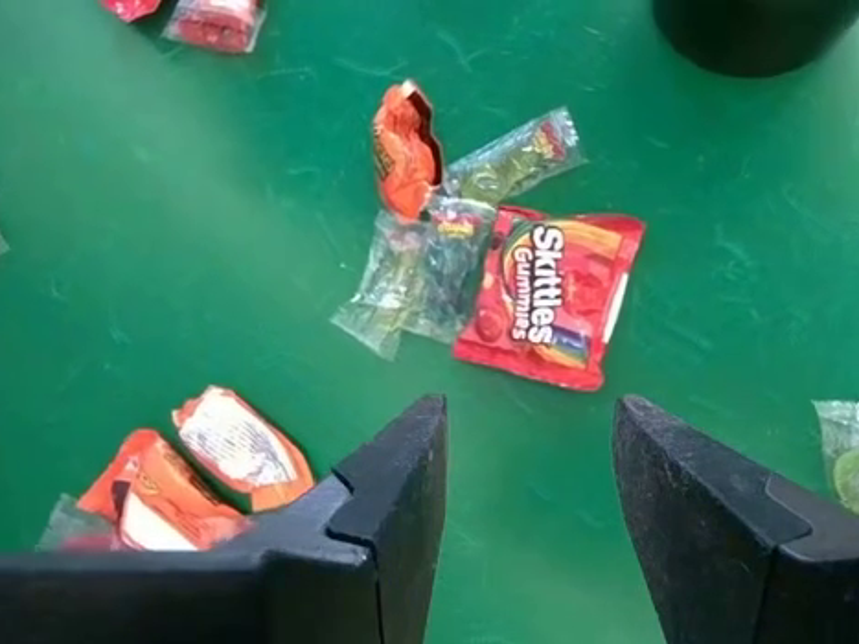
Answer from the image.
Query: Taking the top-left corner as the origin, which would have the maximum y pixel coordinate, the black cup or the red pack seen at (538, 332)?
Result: the red pack
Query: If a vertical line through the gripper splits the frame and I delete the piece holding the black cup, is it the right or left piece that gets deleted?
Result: right
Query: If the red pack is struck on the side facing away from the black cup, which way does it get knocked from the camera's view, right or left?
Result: right
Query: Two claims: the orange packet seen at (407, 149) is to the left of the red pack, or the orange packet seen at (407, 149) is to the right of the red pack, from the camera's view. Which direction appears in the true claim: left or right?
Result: left
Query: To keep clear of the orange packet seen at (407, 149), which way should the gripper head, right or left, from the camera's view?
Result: right
